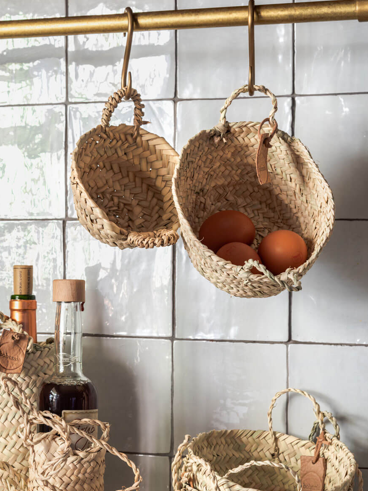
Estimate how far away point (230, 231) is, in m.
0.885
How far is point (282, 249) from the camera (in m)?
0.848
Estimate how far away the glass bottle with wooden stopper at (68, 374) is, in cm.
92.2
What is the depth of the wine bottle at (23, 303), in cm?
98.4
